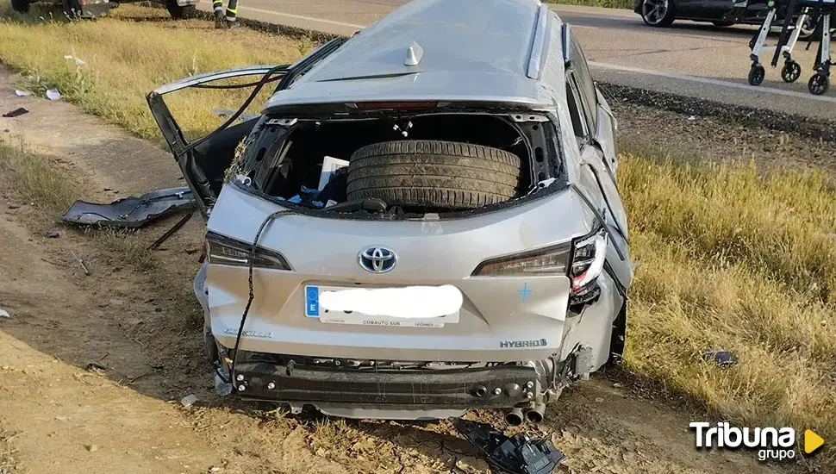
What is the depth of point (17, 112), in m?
8.95
